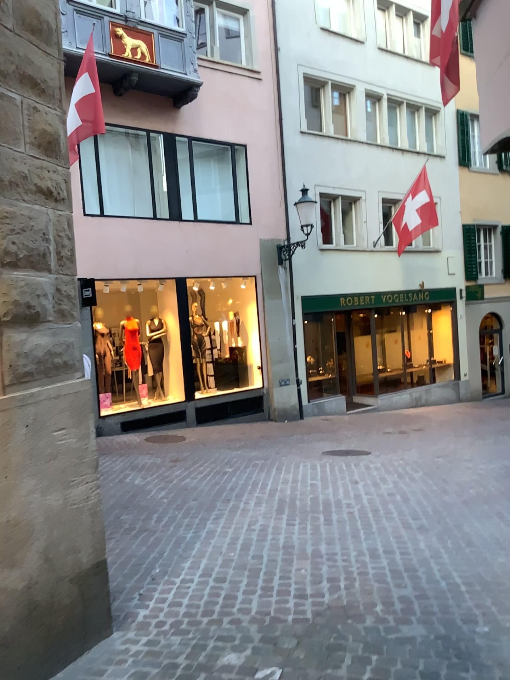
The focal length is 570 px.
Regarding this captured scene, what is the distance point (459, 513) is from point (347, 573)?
158cm

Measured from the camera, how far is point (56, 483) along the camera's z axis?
2.72 metres

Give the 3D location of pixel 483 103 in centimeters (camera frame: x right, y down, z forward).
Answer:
(144, -144, 357)

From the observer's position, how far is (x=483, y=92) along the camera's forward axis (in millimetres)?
3551

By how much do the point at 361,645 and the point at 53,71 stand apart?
10.6 feet

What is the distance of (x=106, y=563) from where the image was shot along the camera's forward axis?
4.02 meters

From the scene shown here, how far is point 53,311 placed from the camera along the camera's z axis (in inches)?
109

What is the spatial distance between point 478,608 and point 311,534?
1465 millimetres

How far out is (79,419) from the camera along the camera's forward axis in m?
2.89

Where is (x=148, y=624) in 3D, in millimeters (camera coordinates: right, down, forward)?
(-581, 1613, 3141)

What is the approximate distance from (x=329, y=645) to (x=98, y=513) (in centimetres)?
136

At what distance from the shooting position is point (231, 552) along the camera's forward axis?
161 inches

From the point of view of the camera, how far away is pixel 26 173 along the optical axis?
2641 millimetres

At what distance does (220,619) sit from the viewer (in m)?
3.15

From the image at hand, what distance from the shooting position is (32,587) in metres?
2.53

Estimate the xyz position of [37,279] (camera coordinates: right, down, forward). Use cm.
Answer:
(-101, -25, 265)
